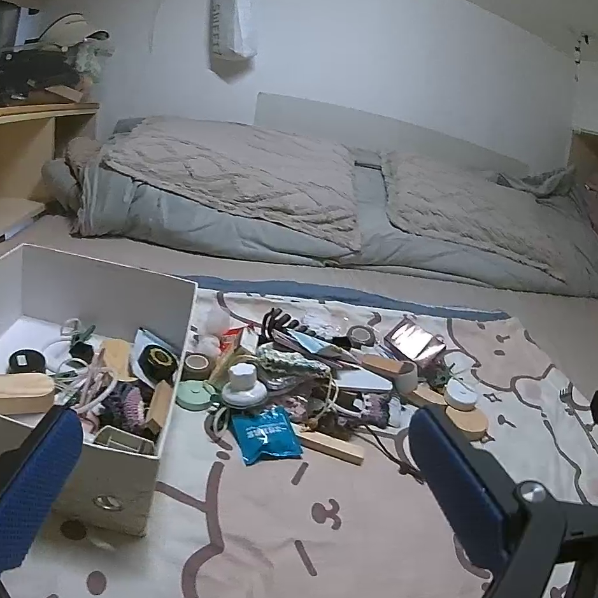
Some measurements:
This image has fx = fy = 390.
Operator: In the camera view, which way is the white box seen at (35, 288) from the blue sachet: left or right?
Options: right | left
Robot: left
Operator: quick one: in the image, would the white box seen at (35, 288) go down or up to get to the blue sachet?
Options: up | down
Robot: down
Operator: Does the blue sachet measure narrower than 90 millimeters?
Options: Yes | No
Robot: Yes
